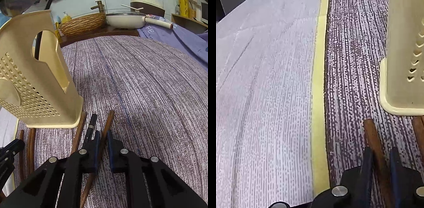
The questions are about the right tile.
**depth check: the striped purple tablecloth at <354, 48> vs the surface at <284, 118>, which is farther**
the striped purple tablecloth at <354, 48>

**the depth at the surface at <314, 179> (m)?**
~0.124 meters

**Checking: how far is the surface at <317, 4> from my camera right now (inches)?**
~9.8 inches

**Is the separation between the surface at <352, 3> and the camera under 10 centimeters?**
nope

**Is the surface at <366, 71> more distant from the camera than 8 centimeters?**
yep

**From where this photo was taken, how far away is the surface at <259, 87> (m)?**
~0.179 meters

